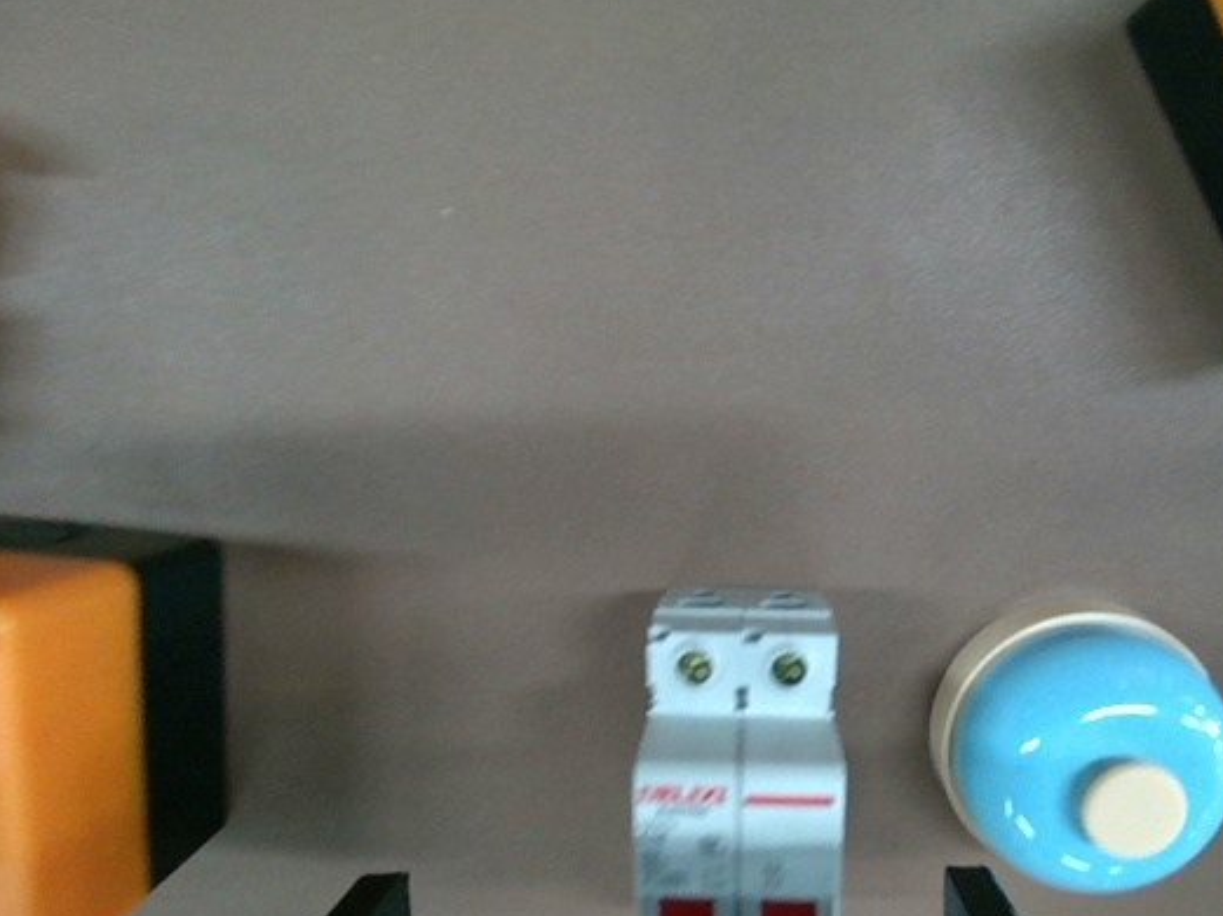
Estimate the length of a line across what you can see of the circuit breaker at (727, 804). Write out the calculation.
True size ≈ 3.6 cm
Edge pixels: (632, 804), (843, 804)
Size in pixels = 843 − 632 = 211 px
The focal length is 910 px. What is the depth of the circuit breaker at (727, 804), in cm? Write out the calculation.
Depth = focal length × true size / size in pixels = 910 × 3.6 / 211 = 15.5 cm
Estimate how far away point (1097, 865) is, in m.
0.185
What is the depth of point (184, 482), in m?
0.211
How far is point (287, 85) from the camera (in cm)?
19.2
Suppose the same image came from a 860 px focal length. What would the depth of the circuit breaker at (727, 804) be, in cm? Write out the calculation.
Depth = focal length × true size / size in pixels = 860 × 3.6 / 211 = 14.7 cm
